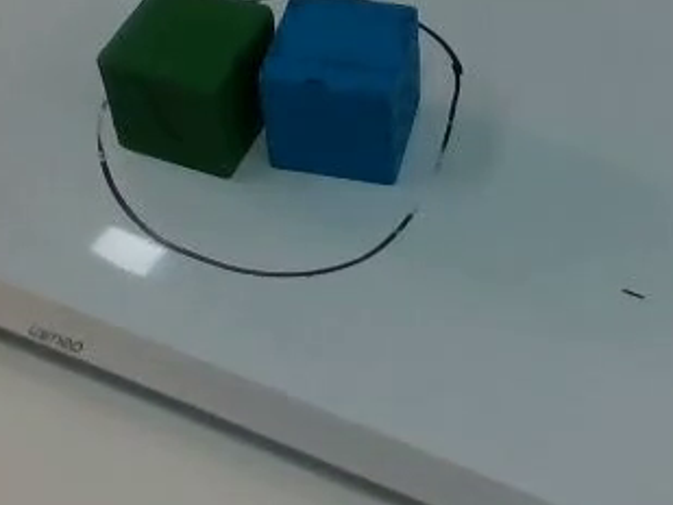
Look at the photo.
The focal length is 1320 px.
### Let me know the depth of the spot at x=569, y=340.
I'd estimate 45.7 centimetres.

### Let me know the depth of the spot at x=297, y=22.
I'd estimate 49.2 centimetres.

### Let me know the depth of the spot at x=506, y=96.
I'd estimate 53.8 centimetres.

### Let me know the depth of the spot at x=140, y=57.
I'd estimate 48.8 centimetres.

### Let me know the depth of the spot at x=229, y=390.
I'd estimate 45.3 centimetres.

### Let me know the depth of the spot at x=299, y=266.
I'd estimate 48.6 centimetres.

